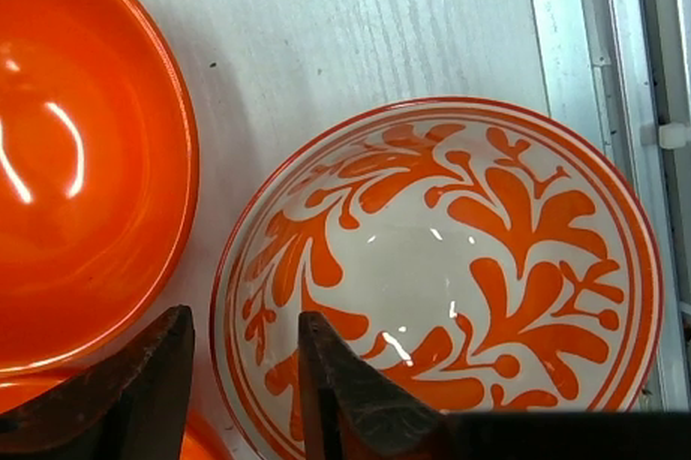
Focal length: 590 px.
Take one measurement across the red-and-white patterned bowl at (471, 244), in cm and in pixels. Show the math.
Actual span ≈ 11.1 cm
Edges: (212, 329), (646, 223)
Span in pixels = √((646 − 212)² + (329 − 223)²) = 447 px
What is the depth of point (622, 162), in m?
0.202
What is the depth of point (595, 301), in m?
0.162
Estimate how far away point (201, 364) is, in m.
0.212
